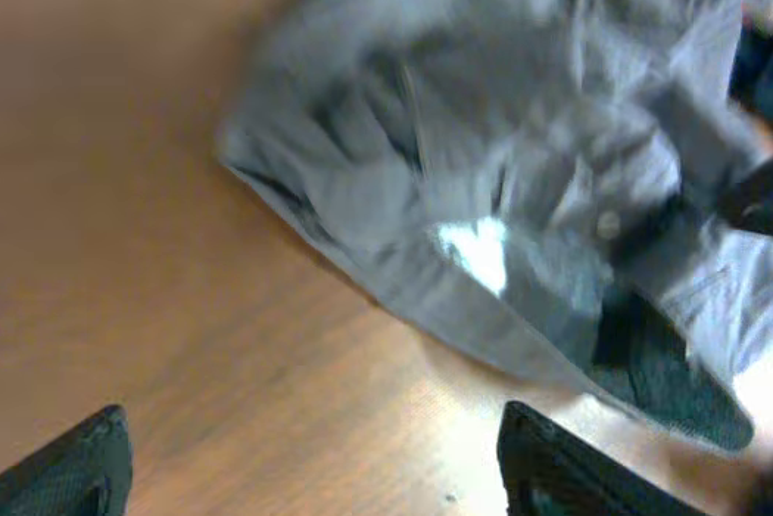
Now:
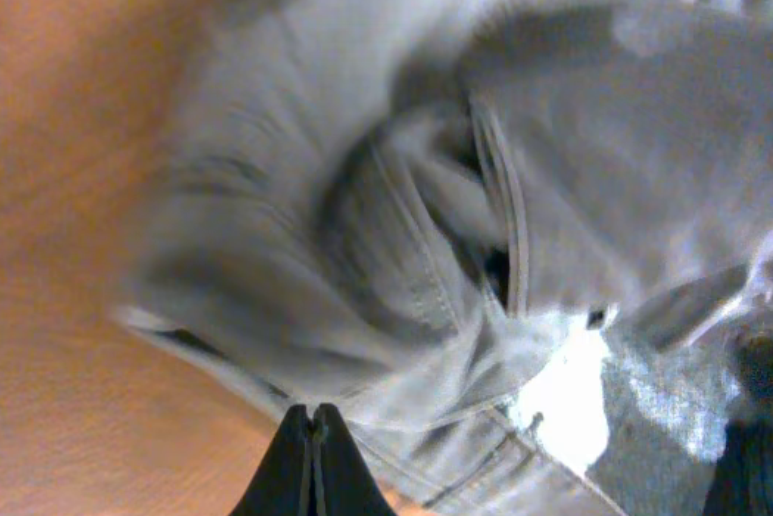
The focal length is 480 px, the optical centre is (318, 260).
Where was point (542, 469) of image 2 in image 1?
[453, 276]
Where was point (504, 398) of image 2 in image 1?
[426, 229]
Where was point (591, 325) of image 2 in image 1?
[494, 212]
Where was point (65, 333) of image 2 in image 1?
[186, 173]
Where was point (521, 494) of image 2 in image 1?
[442, 294]
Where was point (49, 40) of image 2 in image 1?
[188, 35]
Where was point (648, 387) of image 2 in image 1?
[542, 261]
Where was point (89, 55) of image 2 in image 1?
[206, 43]
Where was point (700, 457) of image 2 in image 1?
[585, 315]
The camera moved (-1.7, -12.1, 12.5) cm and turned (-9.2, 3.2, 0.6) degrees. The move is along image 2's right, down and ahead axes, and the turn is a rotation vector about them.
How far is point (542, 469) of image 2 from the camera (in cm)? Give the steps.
Same point in image 1: (453, 276)
Lens distortion: small
With the camera's turn undone = (453, 276) rotated by (9.2, -3.2, -0.6) degrees = (425, 198)
Shift in y = 198 - 469 = -271 px
Pixels from centre = 198 - 260 = -62 px
Depth = (focal length * move down - pixels from centre * move ahead) / shift = (480 * (-12.1) - (-62) * 12.5) / (-271) = (-5808 - (-775)) / (-271) = -5033 / (-271) = 18.6 cm
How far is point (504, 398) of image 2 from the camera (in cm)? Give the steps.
Same point in image 1: (426, 229)
Lens distortion: small
With the camera's turn undone = (426, 229) rotated by (9.2, -3.2, -0.6) degrees = (400, 150)
Shift in y = 150 - 398 = -248 px
Pixels from centre = 150 - 260 = -110 px
Depth = (focal length * move down - pixels from centre * move ahead) / shift = (480 * (-12.1) - (-110) * 12.5) / (-248) = (-5808 - (-1375)) / (-248) = -4433 / (-248) = 17.9 cm
